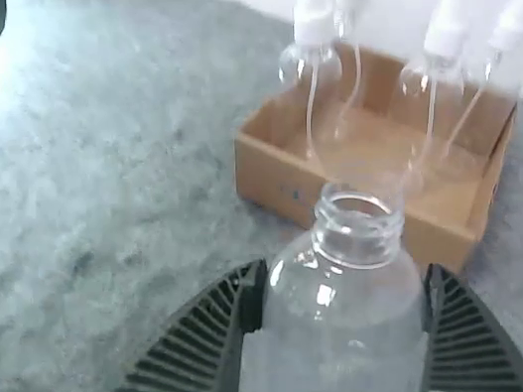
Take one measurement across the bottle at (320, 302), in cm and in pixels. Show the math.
Real size: about 4.1 cm
Endpoints: (265, 300), (419, 308)
Size in pixels = sqrt((419 - 265)^2 + (308 - 300)^2) = 154 px
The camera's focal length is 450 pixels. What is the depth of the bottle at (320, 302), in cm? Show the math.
Depth = focal length * real size / size in pixels = 450 * 4.1 / 154 = 12.0 cm
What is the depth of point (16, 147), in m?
0.330
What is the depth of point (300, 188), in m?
0.275
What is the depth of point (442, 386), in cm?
8.2
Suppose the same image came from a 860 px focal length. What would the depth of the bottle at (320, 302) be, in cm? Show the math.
Depth = focal length * real size / size in pixels = 860 * 4.1 / 154 = 22.9 cm
